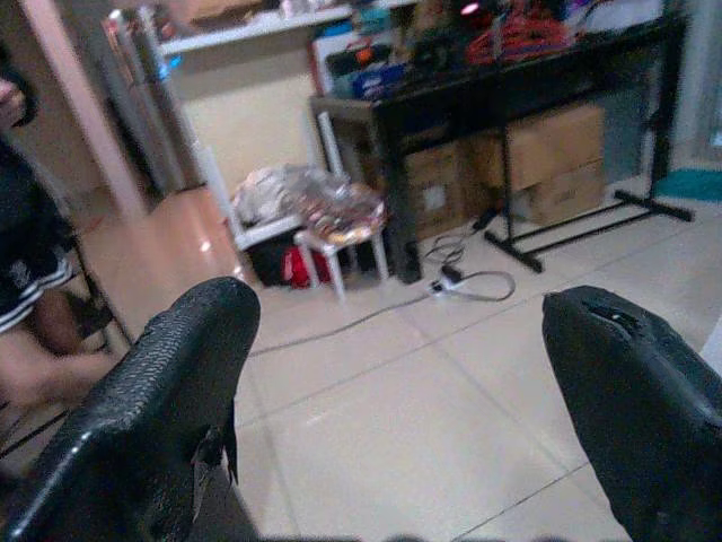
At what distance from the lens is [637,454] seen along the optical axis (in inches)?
2.75

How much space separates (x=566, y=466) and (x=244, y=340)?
1.09 meters

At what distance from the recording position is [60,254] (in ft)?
3.38

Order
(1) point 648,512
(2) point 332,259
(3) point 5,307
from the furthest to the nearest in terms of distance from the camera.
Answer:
(2) point 332,259
(3) point 5,307
(1) point 648,512

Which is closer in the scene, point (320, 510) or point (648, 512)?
point (648, 512)

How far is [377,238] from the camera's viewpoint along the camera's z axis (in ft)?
5.56

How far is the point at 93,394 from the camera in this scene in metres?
0.06

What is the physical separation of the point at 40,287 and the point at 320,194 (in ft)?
2.80

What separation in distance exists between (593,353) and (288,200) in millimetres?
1774

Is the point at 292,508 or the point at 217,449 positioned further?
the point at 292,508

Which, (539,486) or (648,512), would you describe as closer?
(648,512)

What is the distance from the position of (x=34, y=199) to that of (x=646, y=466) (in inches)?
46.70

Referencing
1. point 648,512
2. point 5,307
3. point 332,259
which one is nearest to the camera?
point 648,512

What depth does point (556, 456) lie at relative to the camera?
3.329ft

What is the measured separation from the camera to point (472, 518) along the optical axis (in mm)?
936

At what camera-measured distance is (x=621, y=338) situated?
2.89 inches

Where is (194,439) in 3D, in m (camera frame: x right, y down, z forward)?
(-0.027, 0.026, 0.070)

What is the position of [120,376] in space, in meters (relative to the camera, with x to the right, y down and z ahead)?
(-0.035, 0.015, 0.064)

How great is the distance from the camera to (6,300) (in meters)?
0.93

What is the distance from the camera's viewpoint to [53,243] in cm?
101.1

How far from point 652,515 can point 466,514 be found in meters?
1.01

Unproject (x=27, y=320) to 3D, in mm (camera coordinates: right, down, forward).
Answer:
(-749, 111, 1005)
